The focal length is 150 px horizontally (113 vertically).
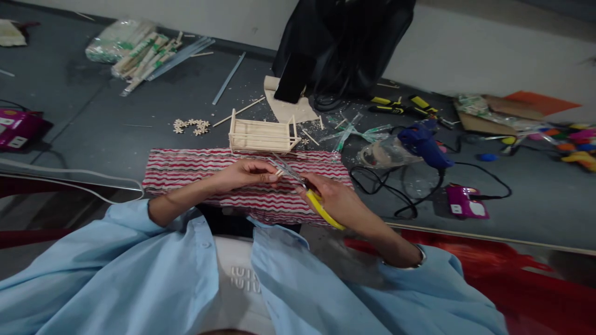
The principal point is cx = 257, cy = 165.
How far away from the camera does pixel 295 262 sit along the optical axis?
221 millimetres

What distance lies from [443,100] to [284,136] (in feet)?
2.28

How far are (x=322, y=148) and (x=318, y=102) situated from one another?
0.623ft

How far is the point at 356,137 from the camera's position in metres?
0.41

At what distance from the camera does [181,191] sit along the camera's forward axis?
10.38 inches

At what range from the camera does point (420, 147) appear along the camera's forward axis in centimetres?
26.8

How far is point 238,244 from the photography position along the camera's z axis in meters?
0.23

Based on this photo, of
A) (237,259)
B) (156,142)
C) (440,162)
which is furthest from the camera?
(156,142)

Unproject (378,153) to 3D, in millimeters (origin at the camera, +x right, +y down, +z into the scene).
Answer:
(270, -37, 329)

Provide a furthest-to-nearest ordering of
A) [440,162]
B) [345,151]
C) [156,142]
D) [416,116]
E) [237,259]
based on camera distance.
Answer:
[416,116] > [345,151] > [156,142] > [440,162] > [237,259]

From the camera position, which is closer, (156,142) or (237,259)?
(237,259)

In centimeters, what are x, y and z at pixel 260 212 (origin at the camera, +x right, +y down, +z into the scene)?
(0.6, 13.1, 31.7)

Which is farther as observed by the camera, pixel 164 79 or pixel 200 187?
pixel 164 79

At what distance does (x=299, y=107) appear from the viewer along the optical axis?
41.8cm

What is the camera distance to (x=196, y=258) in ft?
0.59

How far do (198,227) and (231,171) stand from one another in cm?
13.8

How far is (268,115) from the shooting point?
0.40m

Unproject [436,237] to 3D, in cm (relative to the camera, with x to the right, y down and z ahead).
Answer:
(76.6, 40.2, 63.2)

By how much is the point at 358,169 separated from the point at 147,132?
52.7 centimetres

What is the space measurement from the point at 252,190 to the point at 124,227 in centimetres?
22.2

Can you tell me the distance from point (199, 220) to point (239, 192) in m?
0.10

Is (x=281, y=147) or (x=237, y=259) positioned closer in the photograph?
(x=237, y=259)

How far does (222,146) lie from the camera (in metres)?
0.35
